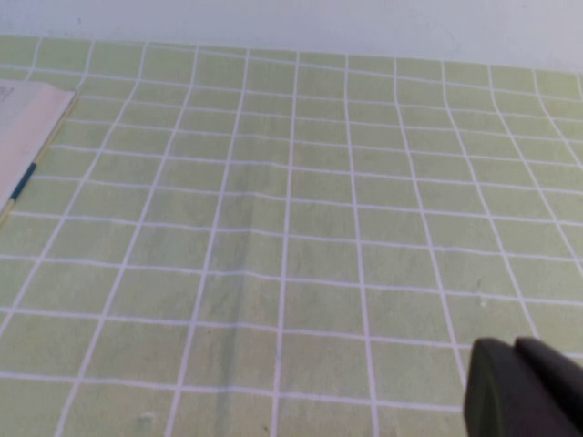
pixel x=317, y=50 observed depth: 57.3 centimeters
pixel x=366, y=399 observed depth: 27.9 centimeters
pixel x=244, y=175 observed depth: 41.7 centimeters
